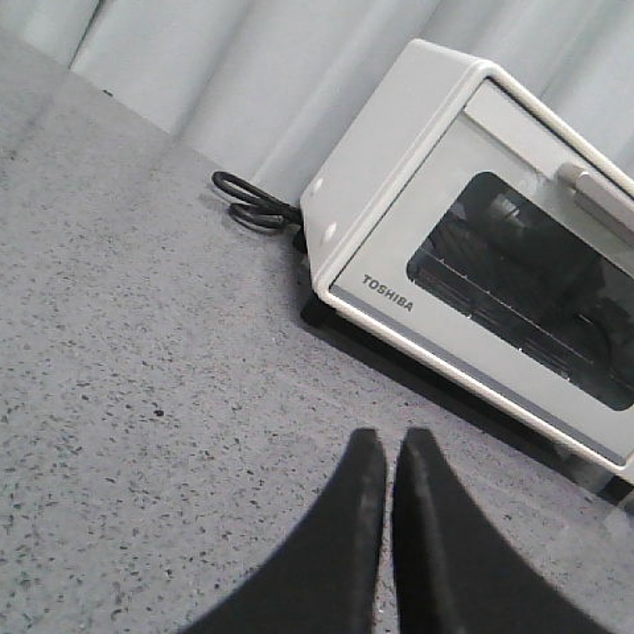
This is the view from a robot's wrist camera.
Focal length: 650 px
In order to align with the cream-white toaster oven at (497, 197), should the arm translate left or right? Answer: Right
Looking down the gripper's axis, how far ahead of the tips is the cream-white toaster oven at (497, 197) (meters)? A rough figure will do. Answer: 0.31 m
